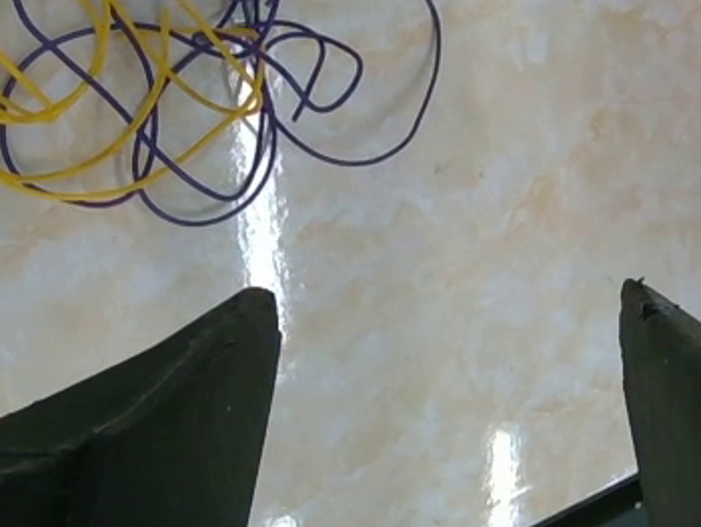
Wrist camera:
(1) What is the distance between the camera and point 427,157?
Solution: 31.8 cm
(2) How far back from point 361,129 is point 399,409 along the optical axis?
Solution: 4.5 cm
(3) which is deeper point 585,221 or point 327,367
Solution: point 585,221
